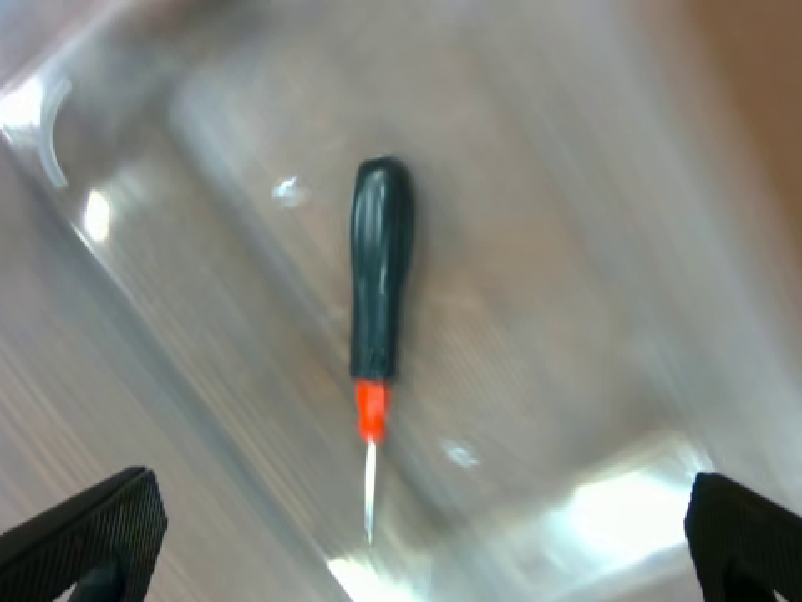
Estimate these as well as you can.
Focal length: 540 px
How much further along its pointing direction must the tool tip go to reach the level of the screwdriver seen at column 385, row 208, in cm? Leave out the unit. 11.1
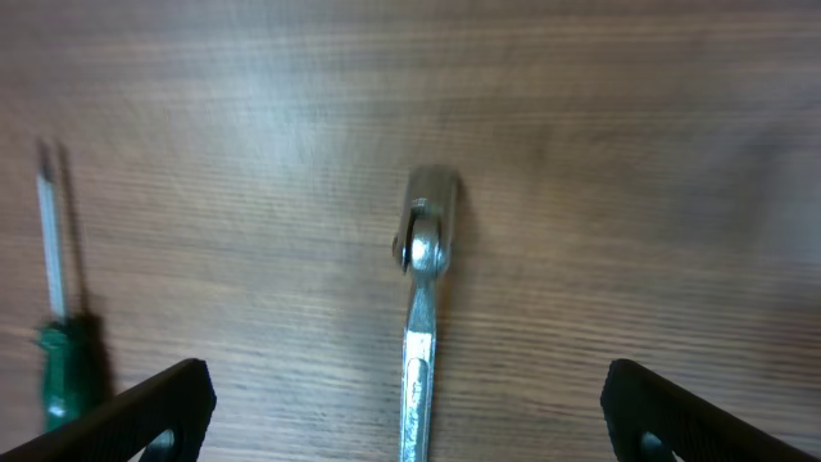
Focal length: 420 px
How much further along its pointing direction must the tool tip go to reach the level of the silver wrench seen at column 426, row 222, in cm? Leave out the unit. 3.3
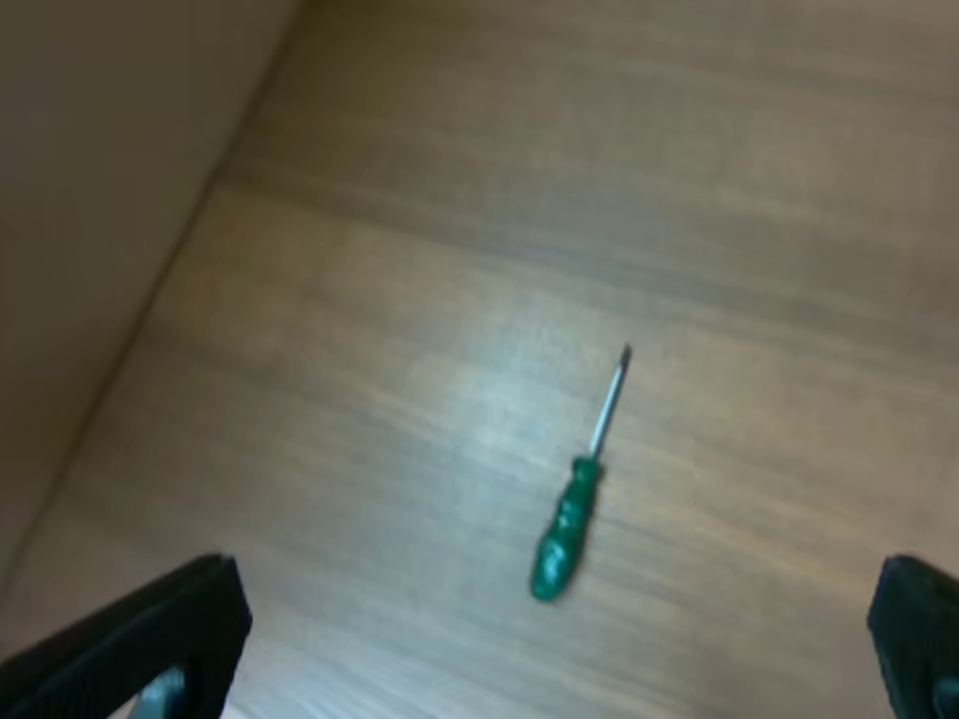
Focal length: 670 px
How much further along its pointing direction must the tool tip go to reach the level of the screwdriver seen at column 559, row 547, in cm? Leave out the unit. 18.1
